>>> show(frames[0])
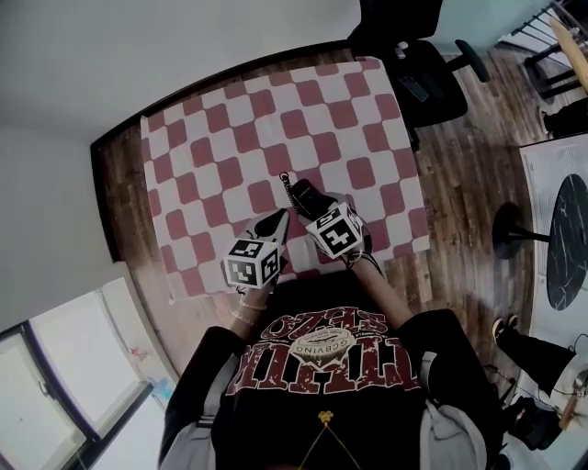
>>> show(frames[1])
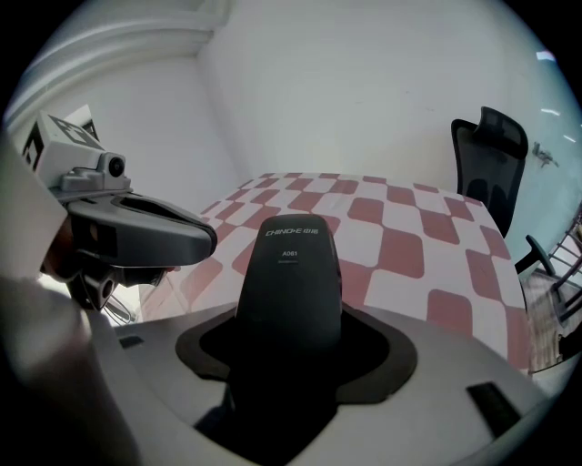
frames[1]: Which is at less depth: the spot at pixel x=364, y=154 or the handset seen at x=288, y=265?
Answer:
Checking the spot at pixel x=364, y=154 against the handset seen at x=288, y=265, the one with less depth is the handset seen at x=288, y=265.
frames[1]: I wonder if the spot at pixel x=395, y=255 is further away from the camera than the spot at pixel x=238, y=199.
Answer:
no
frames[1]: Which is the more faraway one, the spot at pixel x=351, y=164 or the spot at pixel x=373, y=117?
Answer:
Of the spot at pixel x=351, y=164 and the spot at pixel x=373, y=117, the camera is farther from the spot at pixel x=351, y=164.
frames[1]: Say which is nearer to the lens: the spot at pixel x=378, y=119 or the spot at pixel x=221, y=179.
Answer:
Depth-wise, of the spot at pixel x=378, y=119 and the spot at pixel x=221, y=179, the nearer is the spot at pixel x=378, y=119.
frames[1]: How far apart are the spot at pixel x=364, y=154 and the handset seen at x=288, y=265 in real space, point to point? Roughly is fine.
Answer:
In the real scene, the spot at pixel x=364, y=154 and the handset seen at x=288, y=265 are separated by 945 millimetres, point to point.
